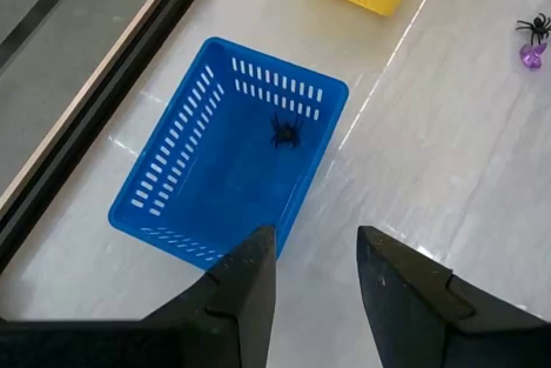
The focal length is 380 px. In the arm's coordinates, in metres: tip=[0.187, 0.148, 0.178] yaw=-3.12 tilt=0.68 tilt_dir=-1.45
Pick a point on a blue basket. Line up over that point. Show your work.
Blue basket: pixel (175, 196)
Where the gripper would land: (318, 280)
Error right in the picture ≈ -0.111 m
Error up in the picture ≈ 0.064 m
Picture right, in the arm's axes = (cos(yaw), sin(yaw)) = (cos(-3.12), sin(-3.12)) = (-1.000, -0.022)
Picture up, in the arm's axes = (-sin(yaw), cos(yaw)) = (0.022, -1.000)
Move = error right · picture right + error up · picture up = -0.111 · (-1.000, -0.022) + 0.064 · (0.022, -1.000) = (0.112, -0.062) m
Target = tip + move = (0.187, 0.148) + (0.112, -0.062) = (0.299, 0.086) m
Distance to move = √(0.112² + (-0.062)²) = 0.128 m
Lined up to begin with (within 0.02 m)? 0.128 ≥ 0.02, so no
